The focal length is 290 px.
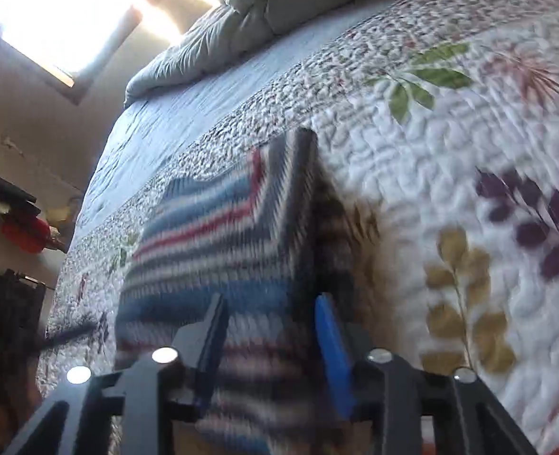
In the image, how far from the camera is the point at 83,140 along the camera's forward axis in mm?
2013

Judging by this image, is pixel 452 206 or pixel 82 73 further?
pixel 82 73

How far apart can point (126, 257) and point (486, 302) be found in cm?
55.4

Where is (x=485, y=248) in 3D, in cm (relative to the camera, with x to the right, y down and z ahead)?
(11.4, 1.1, 13.2)

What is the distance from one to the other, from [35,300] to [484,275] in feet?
7.940

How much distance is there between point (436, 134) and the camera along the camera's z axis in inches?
7.30

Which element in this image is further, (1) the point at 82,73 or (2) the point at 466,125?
(1) the point at 82,73

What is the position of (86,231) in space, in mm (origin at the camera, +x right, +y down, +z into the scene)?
(-685, 11, 875)

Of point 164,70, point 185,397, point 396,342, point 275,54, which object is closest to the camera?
point 185,397

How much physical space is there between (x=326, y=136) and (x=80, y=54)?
2240 millimetres

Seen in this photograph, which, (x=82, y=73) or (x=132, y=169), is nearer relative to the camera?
(x=132, y=169)

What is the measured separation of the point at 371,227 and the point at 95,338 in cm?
49.7

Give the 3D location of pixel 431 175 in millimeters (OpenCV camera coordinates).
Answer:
(102, -35, 176)

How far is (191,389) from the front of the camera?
6.9 cm

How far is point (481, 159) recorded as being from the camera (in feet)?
0.503

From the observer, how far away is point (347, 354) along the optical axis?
0.269 feet

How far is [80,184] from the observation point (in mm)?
2364

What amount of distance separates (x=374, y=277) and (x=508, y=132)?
13.9 cm

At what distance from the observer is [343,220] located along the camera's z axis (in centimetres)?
20.5

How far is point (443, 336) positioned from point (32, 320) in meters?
2.270

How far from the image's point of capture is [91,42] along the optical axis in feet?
4.659

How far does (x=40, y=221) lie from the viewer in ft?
6.367

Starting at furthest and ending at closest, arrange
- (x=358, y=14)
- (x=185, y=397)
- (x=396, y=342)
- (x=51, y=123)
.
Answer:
1. (x=51, y=123)
2. (x=358, y=14)
3. (x=396, y=342)
4. (x=185, y=397)
